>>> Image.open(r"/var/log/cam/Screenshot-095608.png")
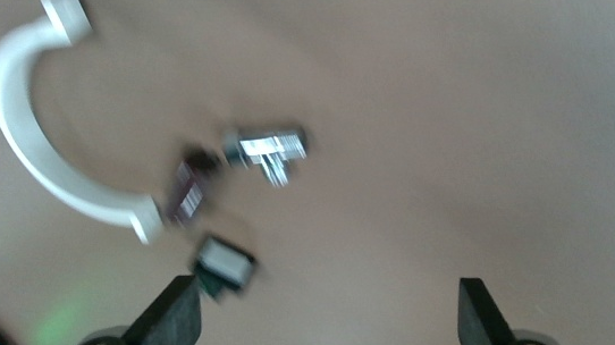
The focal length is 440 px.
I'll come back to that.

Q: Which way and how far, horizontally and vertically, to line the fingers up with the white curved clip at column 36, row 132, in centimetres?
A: 25.0 cm left and 4.8 cm up
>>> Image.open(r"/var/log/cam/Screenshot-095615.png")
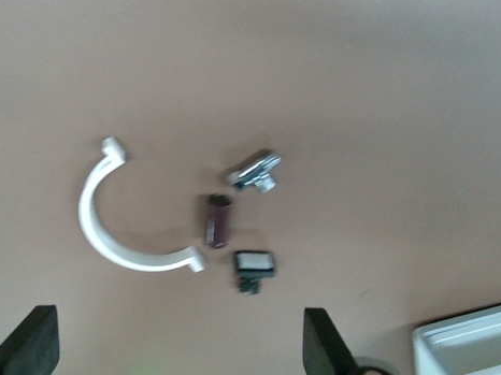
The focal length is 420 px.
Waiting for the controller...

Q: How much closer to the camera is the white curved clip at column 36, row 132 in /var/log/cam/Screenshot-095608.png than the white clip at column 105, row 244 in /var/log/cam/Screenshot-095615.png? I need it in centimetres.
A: 15.2 cm
